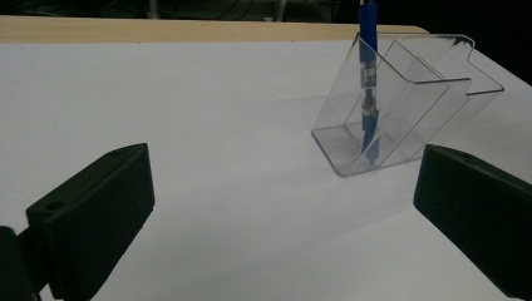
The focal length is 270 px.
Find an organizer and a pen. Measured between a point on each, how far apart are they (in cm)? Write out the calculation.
Organizer: at (434, 90), depth ≈ 17.7 cm
Pen: at (368, 108), depth ≈ 19.8 cm
Difference in the image plane ≈ 3.7 cm
Depth difference = 19.8 - 17.7 = 2.1 cm
Distance = sqrt(difference in the image plane^2 + depth difference^2) = sqrt(3.7^2 + 2.1^2) = 4.3 cm
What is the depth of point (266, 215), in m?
0.20
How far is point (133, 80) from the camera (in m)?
0.26
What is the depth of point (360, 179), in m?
0.24
